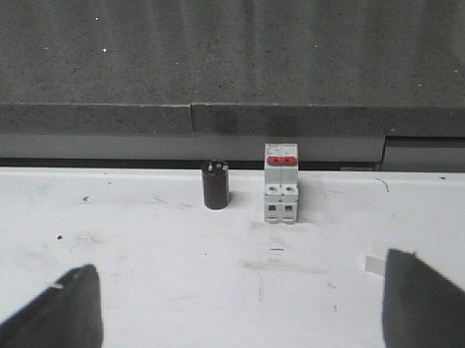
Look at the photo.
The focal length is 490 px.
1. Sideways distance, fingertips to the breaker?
4.0cm to the right to line up with the breaker.
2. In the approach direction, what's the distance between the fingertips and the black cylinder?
Estimated 39.6cm.
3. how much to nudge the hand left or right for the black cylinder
My estimate is 3.0cm to the left.
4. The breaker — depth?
50.9cm or so.
